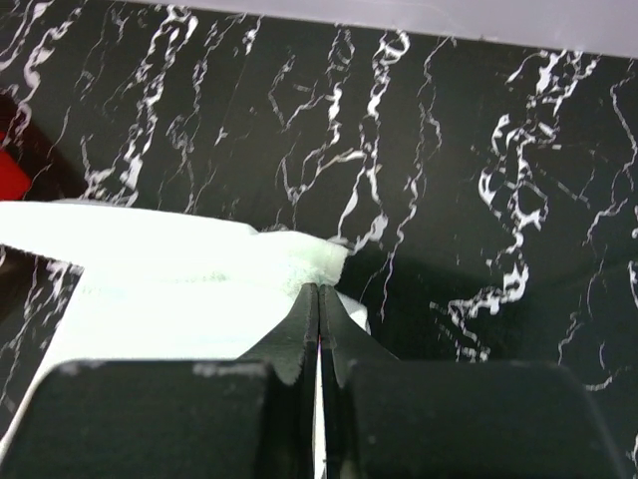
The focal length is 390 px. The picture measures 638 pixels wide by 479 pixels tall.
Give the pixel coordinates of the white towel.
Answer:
(189, 289)

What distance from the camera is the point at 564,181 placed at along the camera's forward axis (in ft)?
0.964

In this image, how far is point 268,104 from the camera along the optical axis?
34.3 centimetres

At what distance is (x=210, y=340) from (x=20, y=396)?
0.540 feet

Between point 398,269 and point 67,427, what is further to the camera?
point 398,269

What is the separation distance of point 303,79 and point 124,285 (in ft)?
0.752

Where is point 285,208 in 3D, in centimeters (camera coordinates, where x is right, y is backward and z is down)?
(-3.0, -31.6, -2.9)

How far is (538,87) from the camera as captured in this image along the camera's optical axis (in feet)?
1.038

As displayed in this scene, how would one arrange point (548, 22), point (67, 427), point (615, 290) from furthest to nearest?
point (548, 22) → point (615, 290) → point (67, 427)

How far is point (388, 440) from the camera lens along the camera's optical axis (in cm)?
3.0

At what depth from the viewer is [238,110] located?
34.6cm

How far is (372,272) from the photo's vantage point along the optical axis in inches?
11.56

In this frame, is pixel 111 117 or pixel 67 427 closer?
pixel 67 427

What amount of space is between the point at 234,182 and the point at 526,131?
0.240 metres

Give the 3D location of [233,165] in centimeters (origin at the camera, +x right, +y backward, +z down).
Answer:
(-7.6, -33.2, -6.7)

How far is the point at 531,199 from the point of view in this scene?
0.293m

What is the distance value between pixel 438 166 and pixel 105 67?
1.086 feet

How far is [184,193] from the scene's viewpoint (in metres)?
0.330
